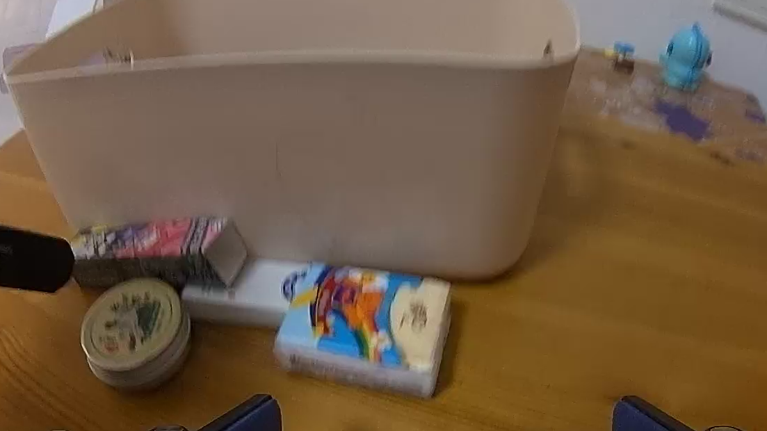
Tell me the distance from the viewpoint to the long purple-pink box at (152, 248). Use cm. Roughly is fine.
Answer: 21cm
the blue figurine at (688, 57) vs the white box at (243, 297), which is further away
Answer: The blue figurine
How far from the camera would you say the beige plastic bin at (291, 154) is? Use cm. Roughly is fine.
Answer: 19cm
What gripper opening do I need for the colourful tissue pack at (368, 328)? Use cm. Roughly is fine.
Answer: 7cm
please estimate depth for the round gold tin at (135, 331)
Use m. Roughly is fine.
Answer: 0.19m
